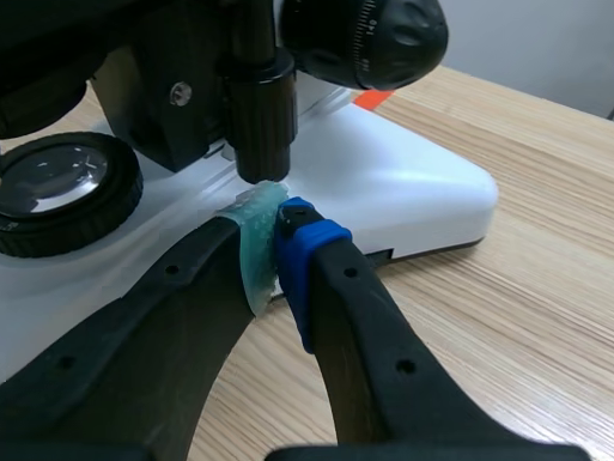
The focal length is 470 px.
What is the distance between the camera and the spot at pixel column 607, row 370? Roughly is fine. Approximately 22cm
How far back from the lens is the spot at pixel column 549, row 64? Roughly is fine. Approximately 114cm
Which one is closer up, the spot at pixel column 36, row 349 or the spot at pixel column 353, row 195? The spot at pixel column 36, row 349
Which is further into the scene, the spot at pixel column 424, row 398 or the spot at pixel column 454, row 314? The spot at pixel column 454, row 314
